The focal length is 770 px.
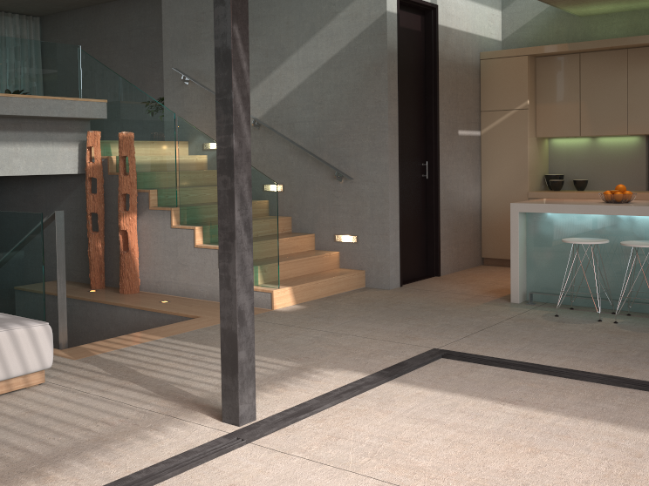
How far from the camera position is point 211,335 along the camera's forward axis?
5.88 meters

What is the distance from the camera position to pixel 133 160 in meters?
7.66

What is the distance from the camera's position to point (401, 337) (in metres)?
5.72

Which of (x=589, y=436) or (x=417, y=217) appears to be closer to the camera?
(x=589, y=436)

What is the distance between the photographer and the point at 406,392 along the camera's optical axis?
4469 mm

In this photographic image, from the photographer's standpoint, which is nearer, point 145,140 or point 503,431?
point 503,431

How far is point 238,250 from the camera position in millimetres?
3808

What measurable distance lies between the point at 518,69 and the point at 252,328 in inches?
239

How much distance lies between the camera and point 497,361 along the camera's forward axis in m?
4.99

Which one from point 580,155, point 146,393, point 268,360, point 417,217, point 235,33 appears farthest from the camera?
point 580,155

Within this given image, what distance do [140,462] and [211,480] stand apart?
0.37 meters

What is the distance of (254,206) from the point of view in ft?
22.9

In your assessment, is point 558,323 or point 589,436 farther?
point 558,323

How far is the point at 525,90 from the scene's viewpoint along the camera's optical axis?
8.79 meters

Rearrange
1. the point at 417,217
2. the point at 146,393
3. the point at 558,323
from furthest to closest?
the point at 417,217
the point at 558,323
the point at 146,393

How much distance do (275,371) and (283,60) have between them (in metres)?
4.43

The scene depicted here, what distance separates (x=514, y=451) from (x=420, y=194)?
507 cm

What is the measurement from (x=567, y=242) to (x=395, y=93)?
2406mm

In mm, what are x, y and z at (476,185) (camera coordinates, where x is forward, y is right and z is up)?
(9171, 1819, 694)

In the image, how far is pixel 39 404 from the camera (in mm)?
4298

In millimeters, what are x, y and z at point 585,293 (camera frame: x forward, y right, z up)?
(6723, 2268, -440)

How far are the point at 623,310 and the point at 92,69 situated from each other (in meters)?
5.84

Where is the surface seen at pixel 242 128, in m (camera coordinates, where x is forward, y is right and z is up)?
(3.78, -0.41, 0.57)
